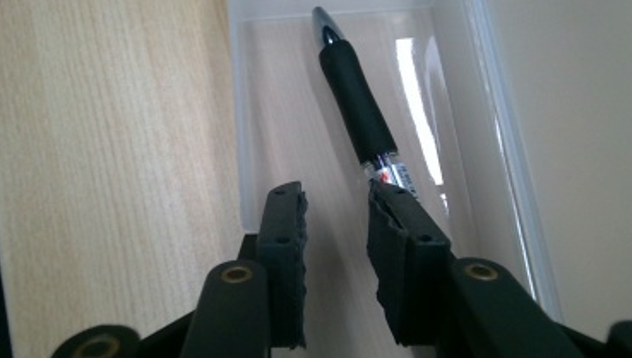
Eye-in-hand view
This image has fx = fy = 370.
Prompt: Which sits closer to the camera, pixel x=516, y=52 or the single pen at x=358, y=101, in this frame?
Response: single pen at x=358, y=101

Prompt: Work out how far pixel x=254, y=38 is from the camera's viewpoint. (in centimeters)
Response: 12.7

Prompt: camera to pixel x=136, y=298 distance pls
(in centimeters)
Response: 10.6

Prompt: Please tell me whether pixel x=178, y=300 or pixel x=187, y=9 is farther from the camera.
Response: pixel x=187, y=9

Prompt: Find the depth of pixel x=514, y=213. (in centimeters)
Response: 11.8

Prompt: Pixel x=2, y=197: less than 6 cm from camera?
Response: no

